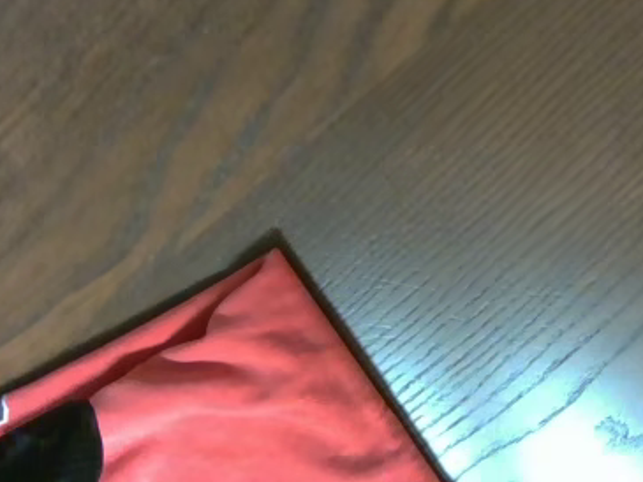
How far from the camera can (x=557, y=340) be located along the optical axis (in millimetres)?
245

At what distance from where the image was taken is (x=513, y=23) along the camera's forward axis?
0.720ft

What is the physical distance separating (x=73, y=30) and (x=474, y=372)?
225mm

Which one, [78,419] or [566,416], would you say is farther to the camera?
[566,416]

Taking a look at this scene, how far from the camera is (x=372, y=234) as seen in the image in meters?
0.245

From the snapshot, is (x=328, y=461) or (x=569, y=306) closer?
(x=569, y=306)

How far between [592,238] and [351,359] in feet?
0.386

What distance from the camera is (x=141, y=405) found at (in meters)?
0.270

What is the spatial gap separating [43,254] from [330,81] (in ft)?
0.490

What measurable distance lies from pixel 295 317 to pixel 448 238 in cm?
7.5

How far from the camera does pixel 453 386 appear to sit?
25.6 cm

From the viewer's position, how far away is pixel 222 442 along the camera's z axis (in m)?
0.269

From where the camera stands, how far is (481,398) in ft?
0.837

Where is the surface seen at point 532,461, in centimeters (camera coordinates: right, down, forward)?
(9.9, 10.3, 25.9)

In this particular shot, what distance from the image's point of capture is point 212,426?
26.8 cm

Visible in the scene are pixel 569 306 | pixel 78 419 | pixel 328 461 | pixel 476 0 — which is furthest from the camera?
pixel 328 461

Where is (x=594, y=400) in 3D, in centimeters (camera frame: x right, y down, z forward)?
(12.4, 7.2, 24.9)

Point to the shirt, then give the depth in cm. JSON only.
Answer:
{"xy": [242, 431], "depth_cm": 26.6}
